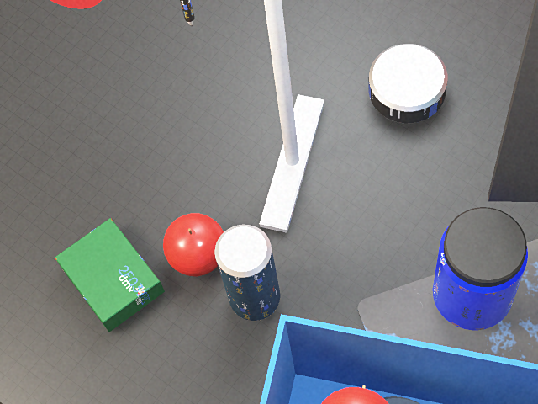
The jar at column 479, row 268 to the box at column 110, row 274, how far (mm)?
The distance of the jar at column 479, row 268 from the box at column 110, row 274 is about 378 mm.

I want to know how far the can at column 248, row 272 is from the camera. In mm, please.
The depth of the can at column 248, row 272 is 1046 mm.

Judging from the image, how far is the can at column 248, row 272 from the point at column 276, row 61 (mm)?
A straight line from the can at column 248, row 272 to the point at column 276, row 61 would be 194 mm long.

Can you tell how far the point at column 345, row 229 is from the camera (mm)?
The point at column 345, row 229 appears at a camera distance of 1201 mm.

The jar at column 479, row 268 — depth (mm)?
The camera is separated from the jar at column 479, row 268 by 1027 mm.

